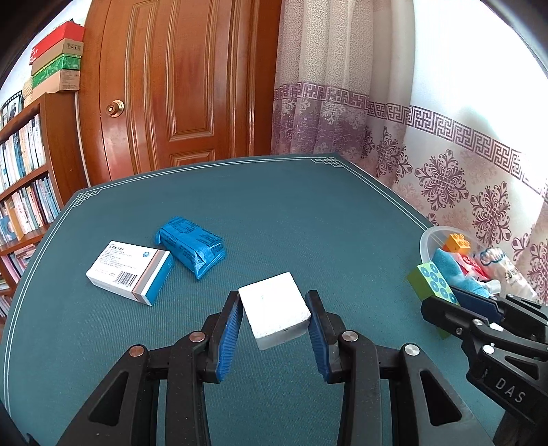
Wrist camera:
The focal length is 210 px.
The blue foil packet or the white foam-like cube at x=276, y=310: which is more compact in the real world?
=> white foam-like cube
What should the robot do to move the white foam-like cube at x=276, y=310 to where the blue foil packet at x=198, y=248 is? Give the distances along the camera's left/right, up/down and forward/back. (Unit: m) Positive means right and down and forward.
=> -0.083, -0.026, 0.117
